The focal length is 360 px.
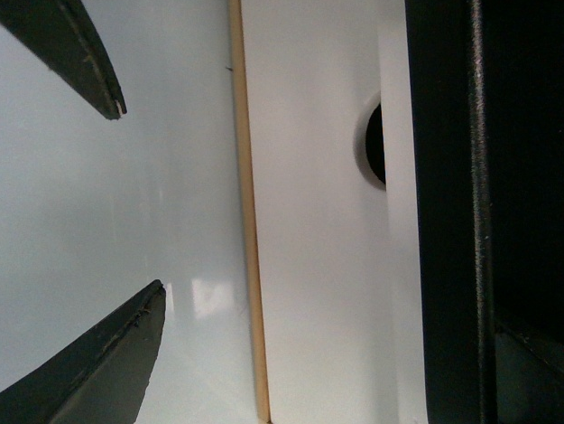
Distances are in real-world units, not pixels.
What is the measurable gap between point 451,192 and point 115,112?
82 mm

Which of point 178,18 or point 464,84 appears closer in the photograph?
point 464,84

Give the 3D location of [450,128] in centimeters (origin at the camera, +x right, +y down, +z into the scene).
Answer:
(3.2, -1.6, 6.7)

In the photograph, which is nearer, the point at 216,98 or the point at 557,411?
the point at 557,411

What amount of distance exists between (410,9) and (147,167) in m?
0.15

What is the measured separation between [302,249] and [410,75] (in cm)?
11.5

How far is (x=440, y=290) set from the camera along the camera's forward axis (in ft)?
0.25

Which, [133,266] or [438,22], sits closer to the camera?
[438,22]

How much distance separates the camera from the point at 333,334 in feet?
0.54

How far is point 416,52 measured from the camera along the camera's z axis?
0.231 ft

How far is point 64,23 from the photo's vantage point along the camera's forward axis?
0.08m

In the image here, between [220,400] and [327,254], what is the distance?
0.12 metres

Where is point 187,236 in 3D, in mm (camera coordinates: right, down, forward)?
(-53, 14, 201)

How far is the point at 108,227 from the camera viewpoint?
176mm

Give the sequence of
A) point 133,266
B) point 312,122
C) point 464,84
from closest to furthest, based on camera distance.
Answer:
point 464,84, point 312,122, point 133,266

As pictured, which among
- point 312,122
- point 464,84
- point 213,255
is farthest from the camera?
point 213,255

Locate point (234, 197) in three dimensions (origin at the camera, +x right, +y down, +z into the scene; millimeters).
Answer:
(-29, -9, 219)

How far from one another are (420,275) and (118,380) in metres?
0.07

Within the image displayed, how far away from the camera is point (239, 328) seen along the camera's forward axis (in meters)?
0.22

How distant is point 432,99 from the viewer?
6.9 centimetres

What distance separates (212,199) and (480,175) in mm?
164

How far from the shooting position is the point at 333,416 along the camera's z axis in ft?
0.55

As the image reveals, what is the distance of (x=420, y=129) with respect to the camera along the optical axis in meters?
0.07
